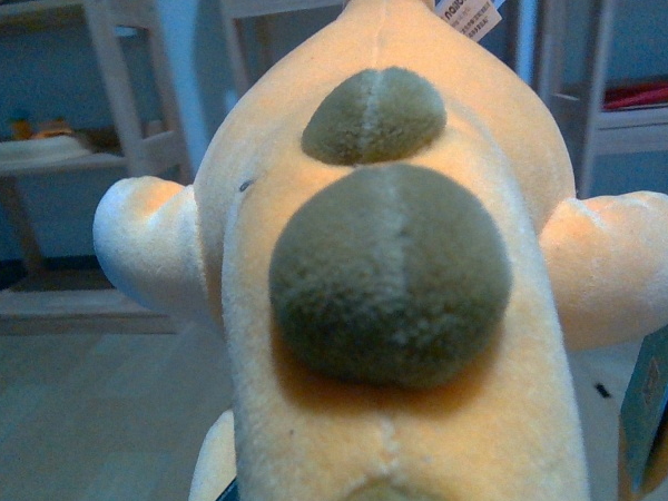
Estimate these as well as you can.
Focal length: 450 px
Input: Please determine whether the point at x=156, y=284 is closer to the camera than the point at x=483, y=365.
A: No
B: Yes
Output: A
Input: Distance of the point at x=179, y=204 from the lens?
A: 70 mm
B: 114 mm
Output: B
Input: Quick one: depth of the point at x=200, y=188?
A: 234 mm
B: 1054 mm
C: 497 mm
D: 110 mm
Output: D
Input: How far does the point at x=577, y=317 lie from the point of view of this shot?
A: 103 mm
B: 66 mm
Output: A
